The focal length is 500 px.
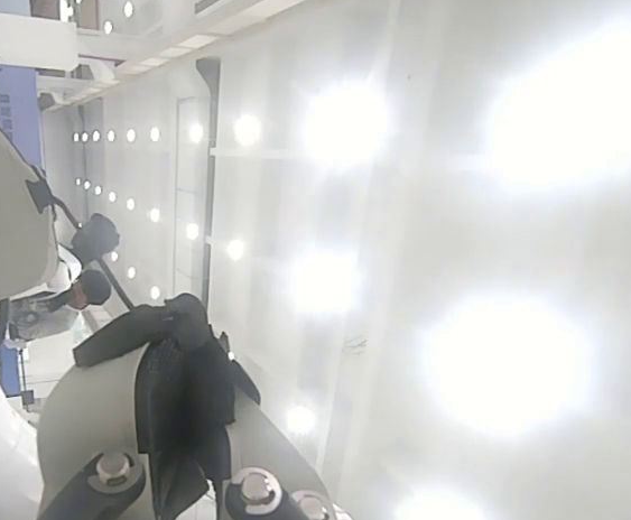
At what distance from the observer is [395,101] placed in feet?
16.39

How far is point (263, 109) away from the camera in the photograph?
229.92 inches

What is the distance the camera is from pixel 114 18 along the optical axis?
6430mm

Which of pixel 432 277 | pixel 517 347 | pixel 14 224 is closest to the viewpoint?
pixel 14 224

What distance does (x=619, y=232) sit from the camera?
3.76m

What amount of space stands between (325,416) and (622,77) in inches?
136.87

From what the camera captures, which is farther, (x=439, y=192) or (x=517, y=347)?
(x=439, y=192)

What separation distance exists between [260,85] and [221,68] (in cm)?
72.0

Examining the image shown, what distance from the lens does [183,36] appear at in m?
6.08

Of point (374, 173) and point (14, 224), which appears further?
point (374, 173)

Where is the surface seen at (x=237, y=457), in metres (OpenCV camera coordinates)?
(-0.017, 0.043, 0.100)

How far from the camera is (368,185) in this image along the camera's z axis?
5128 mm

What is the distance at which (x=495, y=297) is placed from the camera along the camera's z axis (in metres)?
4.27

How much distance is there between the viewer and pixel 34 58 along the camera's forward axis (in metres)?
5.44

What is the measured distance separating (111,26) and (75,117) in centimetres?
115.9

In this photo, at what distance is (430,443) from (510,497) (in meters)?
0.73

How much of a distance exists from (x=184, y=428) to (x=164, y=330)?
0.03m

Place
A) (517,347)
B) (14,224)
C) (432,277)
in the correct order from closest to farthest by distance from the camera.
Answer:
(14,224) < (517,347) < (432,277)

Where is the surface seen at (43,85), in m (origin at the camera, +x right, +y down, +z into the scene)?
(-3.458, -2.151, 6.201)

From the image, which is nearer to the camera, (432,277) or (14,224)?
(14,224)

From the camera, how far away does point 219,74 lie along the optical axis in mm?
6309

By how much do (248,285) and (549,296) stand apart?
122.42 inches

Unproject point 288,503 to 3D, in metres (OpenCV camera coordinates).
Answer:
(-0.005, 0.045, 0.086)
